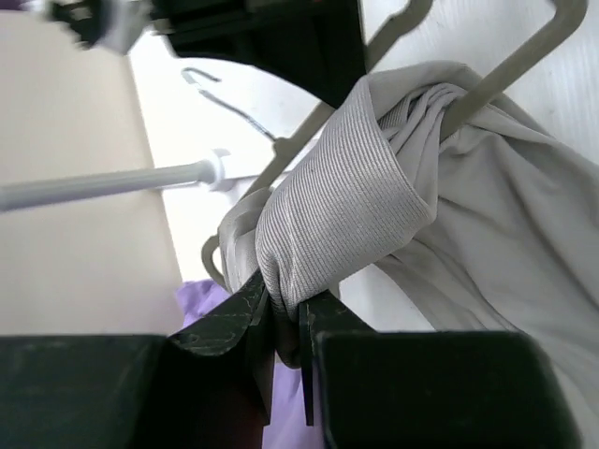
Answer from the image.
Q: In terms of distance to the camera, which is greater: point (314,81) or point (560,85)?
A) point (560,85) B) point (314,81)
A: A)
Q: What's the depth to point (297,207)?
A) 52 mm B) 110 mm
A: B)
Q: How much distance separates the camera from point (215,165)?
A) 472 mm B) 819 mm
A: A)
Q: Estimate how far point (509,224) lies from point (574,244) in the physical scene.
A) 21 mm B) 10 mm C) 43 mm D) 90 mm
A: C)
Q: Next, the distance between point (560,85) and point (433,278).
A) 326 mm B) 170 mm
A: B)
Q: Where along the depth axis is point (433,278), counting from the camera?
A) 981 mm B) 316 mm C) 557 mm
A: B)
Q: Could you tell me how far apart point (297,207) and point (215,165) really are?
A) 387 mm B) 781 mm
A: A)
